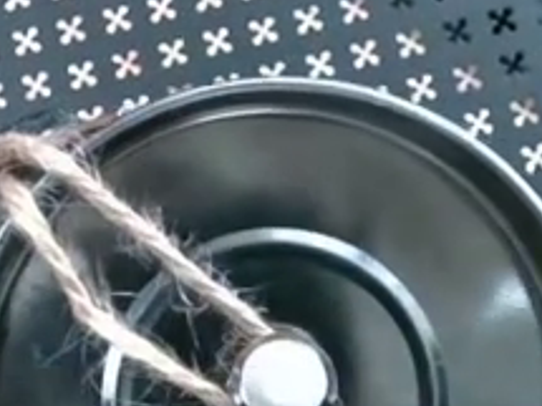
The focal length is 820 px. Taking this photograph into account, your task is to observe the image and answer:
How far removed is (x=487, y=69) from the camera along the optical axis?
0.679ft

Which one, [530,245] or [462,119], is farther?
[462,119]

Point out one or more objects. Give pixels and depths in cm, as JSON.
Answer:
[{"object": "silvery round cup holder", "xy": [283, 397], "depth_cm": 8.9}]

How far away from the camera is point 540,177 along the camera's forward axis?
0.671 feet

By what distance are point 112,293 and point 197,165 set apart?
0.058 feet

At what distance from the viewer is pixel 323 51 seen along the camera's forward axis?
0.671 ft

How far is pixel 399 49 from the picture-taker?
206 mm

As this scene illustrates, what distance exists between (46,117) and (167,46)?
34mm

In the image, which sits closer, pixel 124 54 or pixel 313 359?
pixel 313 359

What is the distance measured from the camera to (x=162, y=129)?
94 mm

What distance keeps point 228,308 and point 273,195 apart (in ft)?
0.047

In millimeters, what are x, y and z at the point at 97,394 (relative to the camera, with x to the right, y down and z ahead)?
(-20, 22, 91)

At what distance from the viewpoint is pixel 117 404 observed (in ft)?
0.300

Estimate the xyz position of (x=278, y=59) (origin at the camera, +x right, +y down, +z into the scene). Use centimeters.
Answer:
(0.1, -3.5, 20.3)

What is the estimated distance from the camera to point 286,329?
0.306 feet

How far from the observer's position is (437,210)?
0.316 feet

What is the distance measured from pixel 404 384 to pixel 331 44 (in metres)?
0.125
